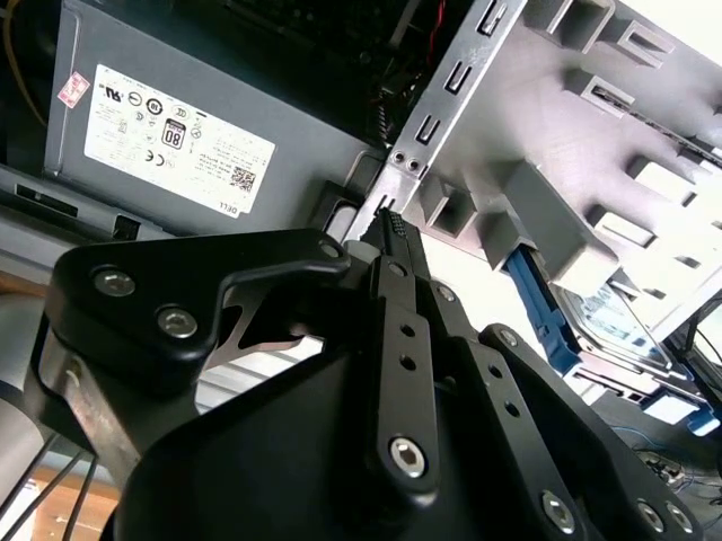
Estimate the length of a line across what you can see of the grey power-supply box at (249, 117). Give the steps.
Real size: about 13.8 cm
Edges: (50, 117), (360, 117)
Apparent size = 360 - 50 = 310 px
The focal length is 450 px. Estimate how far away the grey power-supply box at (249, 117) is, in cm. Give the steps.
Depth = focal length * real size / apparent size = 450 * 13.8 / 310 = 20.0 cm
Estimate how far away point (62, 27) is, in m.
0.173
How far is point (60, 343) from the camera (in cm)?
7.3
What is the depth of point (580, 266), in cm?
23.8
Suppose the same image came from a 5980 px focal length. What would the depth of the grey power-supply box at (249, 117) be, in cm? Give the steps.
Depth = focal length * real size / apparent size = 5980 * 13.8 / 310 = 266.2 cm
